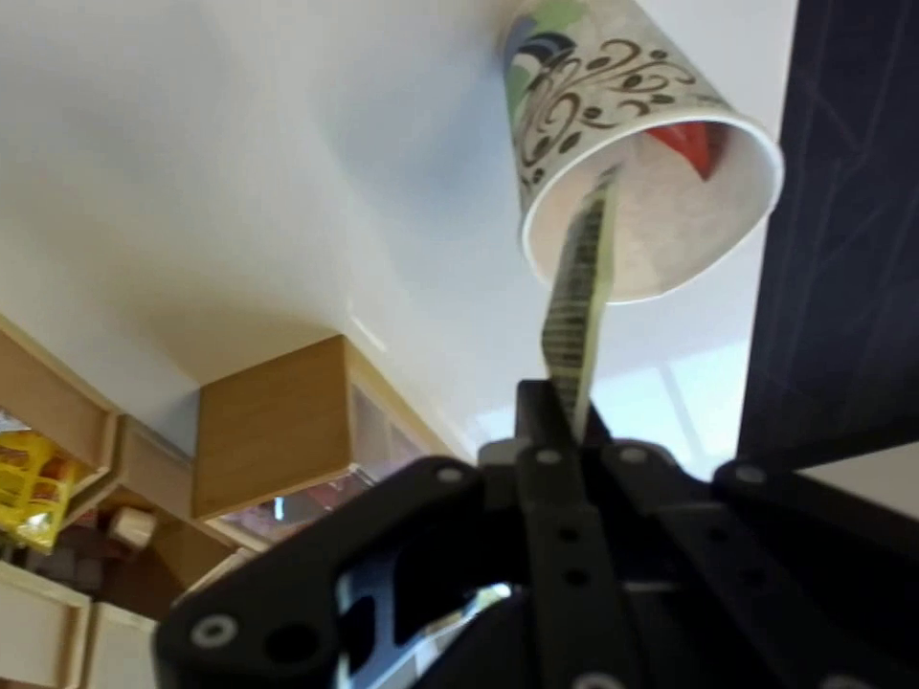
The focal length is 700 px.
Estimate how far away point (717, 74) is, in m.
0.324
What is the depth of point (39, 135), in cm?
30.8
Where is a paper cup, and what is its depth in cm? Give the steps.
Location: (615, 96)
Opposite edges: (515, 158), (765, 132)
Size in the image = sqrt((765 - 515)^2 + (158 - 132)^2) = 251 px
Actual size: about 7.8 cm
Distance from the camera = focal length * actual size / size in the image = 700 * 7.8 / 251 = 21.8 cm
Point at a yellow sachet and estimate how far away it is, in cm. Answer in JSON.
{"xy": [582, 297], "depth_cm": 14.6}
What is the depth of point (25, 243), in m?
0.355
